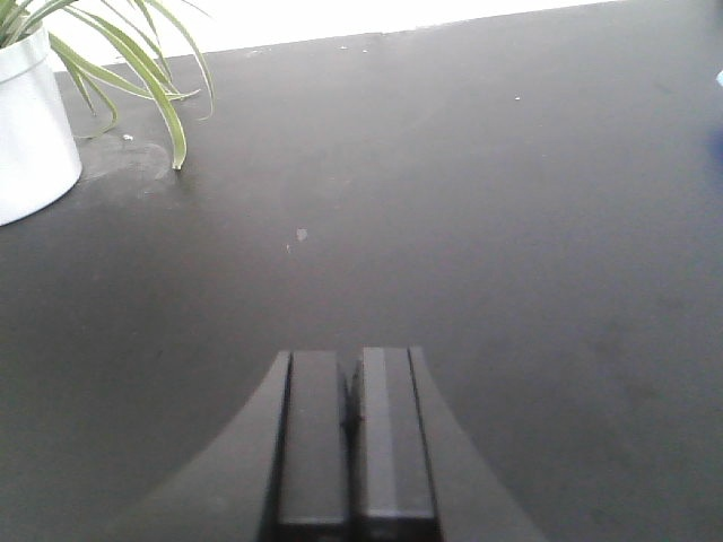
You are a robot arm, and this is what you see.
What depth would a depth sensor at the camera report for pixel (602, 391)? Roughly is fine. As far as I can tell, pixel (602, 391) is 26 centimeters from the camera.
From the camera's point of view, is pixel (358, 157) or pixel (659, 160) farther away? For pixel (659, 160) versus pixel (358, 157), the deeper object is pixel (358, 157).
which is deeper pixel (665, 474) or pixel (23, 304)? Of the pair pixel (665, 474) and pixel (23, 304), the one farther out is pixel (23, 304).
